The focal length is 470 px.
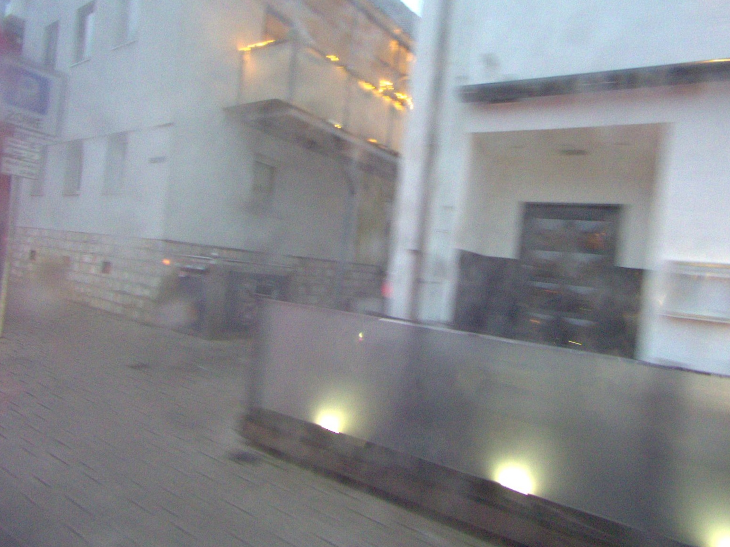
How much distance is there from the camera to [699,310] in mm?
3965

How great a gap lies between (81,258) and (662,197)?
34.9 ft

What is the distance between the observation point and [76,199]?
10562 mm

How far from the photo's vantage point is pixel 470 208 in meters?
5.32

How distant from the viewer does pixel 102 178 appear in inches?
386

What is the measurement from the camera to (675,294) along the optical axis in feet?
13.2

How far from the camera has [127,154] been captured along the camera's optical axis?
919cm

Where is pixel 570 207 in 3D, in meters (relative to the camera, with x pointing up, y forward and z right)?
(0.77, 5.54, 2.49)

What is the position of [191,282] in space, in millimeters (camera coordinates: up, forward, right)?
(-144, 8090, -2930)

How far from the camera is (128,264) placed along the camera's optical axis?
895cm

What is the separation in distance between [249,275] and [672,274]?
7.58 meters

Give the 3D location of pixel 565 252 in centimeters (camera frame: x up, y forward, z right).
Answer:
(25, 560, 246)

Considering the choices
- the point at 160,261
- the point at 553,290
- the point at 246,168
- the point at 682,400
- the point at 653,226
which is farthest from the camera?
the point at 246,168

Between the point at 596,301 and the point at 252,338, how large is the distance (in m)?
5.65

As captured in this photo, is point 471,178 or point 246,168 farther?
point 246,168

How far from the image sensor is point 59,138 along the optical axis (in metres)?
6.74

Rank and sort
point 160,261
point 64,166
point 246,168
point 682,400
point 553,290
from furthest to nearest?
point 64,166, point 246,168, point 160,261, point 553,290, point 682,400

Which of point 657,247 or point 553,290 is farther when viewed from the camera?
point 553,290

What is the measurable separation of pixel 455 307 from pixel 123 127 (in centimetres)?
759

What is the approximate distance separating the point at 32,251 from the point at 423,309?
11133 mm

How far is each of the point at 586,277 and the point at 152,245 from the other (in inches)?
279

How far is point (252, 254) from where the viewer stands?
9.66m

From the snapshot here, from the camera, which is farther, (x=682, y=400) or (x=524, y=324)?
(x=524, y=324)
